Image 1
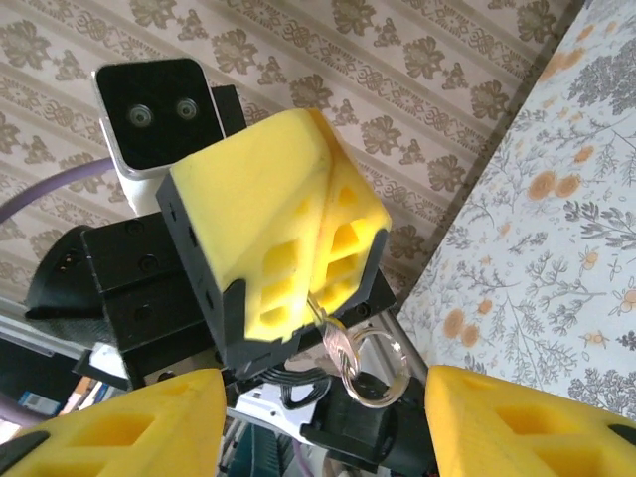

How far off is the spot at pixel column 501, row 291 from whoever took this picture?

around 45.1 centimetres

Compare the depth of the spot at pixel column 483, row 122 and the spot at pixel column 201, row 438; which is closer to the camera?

the spot at pixel column 201, row 438

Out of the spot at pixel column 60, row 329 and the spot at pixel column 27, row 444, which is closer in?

the spot at pixel column 27, row 444

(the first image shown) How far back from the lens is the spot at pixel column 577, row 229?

around 38.8 centimetres

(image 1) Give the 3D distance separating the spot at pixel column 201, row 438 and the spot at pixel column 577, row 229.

around 42.4 centimetres

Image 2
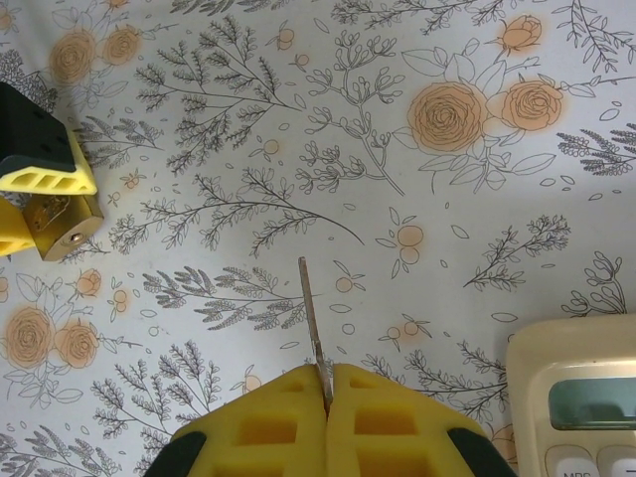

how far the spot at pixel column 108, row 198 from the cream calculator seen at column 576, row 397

around 27.4 centimetres

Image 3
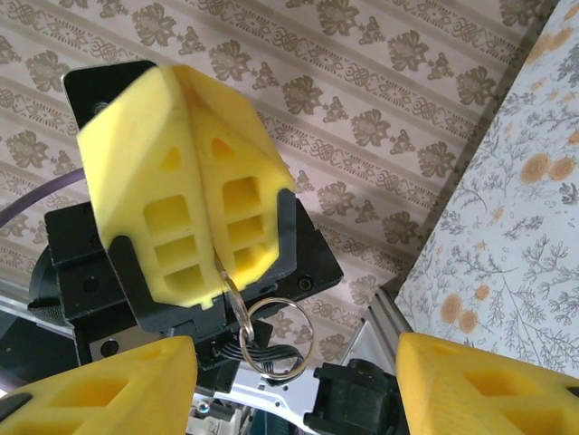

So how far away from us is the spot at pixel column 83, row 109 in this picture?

around 14.6 centimetres

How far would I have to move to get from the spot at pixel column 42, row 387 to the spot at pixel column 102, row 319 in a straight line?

around 6.8 centimetres

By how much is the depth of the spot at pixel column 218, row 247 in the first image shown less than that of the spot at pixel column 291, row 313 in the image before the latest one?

12.5 centimetres

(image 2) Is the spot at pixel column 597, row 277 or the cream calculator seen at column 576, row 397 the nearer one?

the cream calculator seen at column 576, row 397

